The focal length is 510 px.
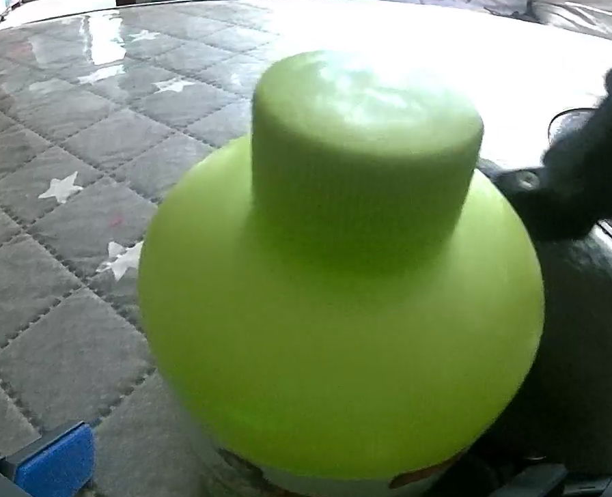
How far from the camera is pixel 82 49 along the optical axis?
483mm

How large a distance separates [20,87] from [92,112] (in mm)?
116

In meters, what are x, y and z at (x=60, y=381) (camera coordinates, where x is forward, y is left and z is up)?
(0.216, 0.113, -0.060)

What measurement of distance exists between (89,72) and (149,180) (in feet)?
0.657

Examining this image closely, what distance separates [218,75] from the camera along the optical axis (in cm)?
42.5

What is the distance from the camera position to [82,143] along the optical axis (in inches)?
13.85

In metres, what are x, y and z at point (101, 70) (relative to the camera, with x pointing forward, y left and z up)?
(0.440, 0.186, 0.171)

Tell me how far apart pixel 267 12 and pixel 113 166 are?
0.313 m

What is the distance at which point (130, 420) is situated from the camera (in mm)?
205

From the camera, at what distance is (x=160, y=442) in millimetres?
199

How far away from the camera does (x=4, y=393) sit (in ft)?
0.684

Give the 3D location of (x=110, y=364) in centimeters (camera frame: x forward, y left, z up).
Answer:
(22.4, 9.0, -5.2)

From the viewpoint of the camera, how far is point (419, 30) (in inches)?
20.73

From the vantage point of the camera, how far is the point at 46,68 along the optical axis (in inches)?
17.89

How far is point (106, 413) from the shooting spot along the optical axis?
20.6 cm
